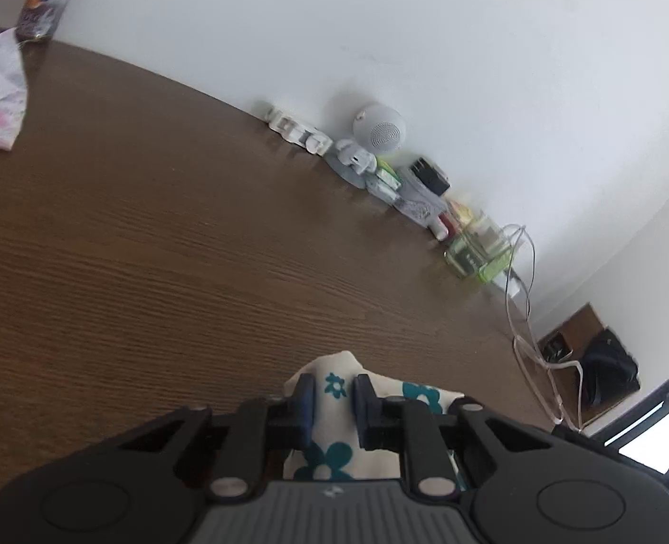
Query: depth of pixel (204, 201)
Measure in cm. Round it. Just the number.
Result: 27
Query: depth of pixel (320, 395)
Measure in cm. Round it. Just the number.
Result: 15
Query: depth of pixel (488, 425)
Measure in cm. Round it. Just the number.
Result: 9
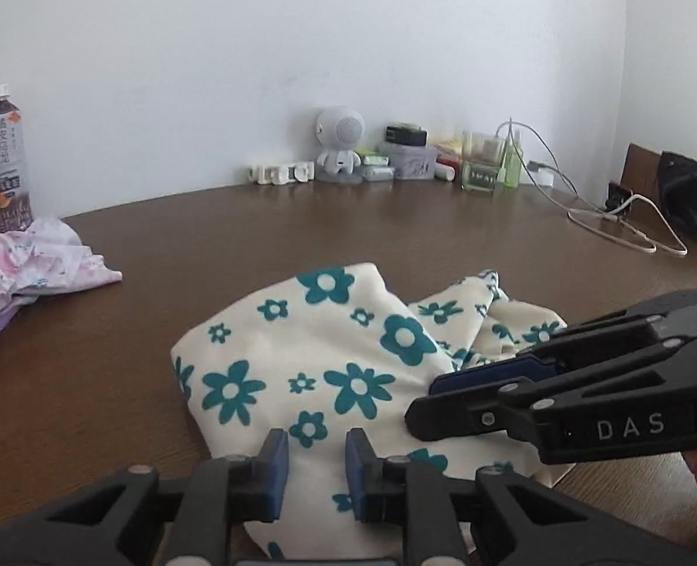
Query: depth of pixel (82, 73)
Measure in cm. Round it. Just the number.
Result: 49
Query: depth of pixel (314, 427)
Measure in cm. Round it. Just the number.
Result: 17
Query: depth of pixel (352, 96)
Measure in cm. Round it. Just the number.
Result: 77
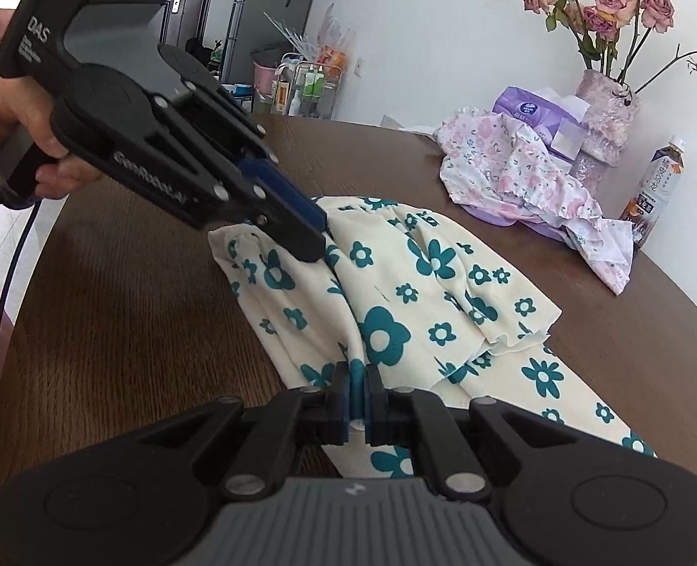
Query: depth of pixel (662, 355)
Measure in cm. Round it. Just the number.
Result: 28
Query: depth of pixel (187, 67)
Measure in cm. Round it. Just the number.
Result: 18
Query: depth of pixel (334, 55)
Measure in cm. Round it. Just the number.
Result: 167
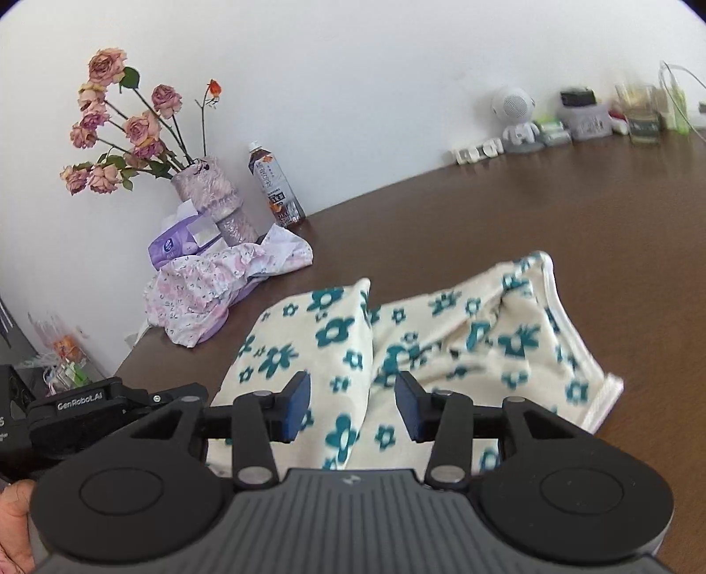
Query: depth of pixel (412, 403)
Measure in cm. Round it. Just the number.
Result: 10
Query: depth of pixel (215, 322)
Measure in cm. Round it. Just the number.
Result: 45
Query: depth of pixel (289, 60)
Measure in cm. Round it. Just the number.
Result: 57
